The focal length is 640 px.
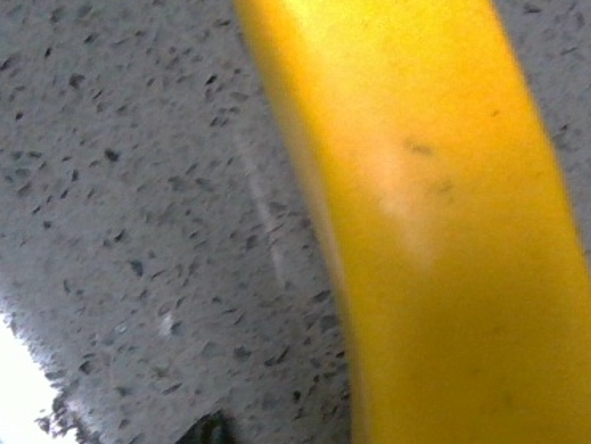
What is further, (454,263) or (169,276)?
(169,276)

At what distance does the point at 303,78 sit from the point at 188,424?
5.8cm

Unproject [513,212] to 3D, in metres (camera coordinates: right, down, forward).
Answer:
(0.027, -0.001, 0.078)

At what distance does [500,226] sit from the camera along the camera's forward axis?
0.255ft

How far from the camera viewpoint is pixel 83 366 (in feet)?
0.338

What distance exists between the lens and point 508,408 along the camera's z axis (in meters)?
0.072

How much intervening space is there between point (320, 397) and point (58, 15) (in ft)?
0.253

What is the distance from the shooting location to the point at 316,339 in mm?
108

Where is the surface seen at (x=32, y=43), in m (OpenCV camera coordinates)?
(-0.043, -0.029, 0.110)

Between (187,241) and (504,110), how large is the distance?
56 mm

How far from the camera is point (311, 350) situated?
10.7 cm

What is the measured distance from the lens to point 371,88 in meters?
0.081

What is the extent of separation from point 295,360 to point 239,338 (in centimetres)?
1.0

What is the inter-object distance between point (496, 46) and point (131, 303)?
68mm

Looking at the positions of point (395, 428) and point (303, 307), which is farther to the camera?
point (303, 307)

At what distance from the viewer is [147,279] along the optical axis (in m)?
0.107

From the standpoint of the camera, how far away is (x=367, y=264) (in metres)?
0.078

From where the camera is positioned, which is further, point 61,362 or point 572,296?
point 61,362

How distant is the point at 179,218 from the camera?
4.33 inches

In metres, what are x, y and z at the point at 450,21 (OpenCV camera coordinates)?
(0.020, -0.026, 0.084)
